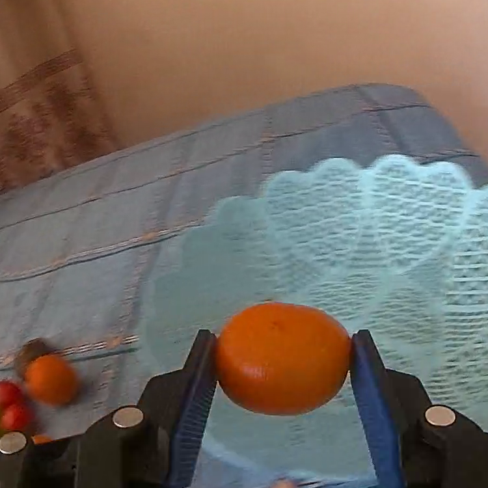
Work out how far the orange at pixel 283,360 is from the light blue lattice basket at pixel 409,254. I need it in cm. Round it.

17 cm

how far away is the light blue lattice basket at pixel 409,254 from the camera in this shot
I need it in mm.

252 mm

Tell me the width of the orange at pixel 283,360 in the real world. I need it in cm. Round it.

4 cm

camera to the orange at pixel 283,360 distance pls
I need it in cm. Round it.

10 cm

